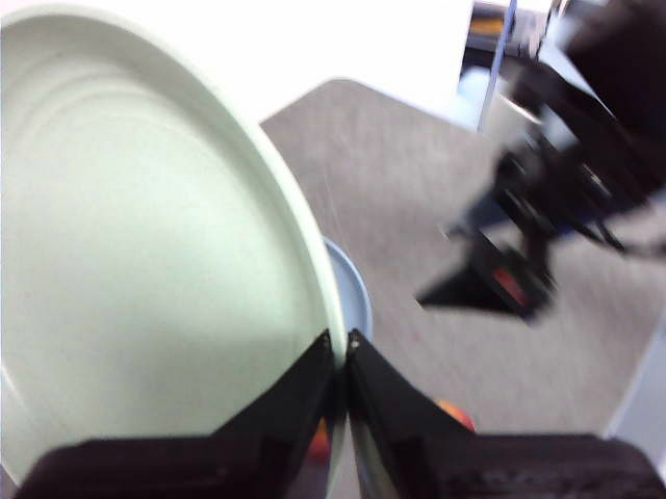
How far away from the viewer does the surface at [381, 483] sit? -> I'd estimate 8.2 cm.
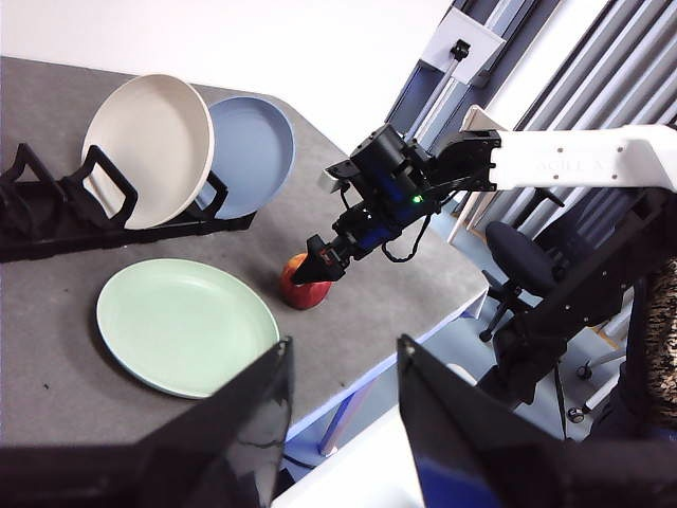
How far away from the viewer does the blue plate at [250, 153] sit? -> I'd estimate 73.1 cm.
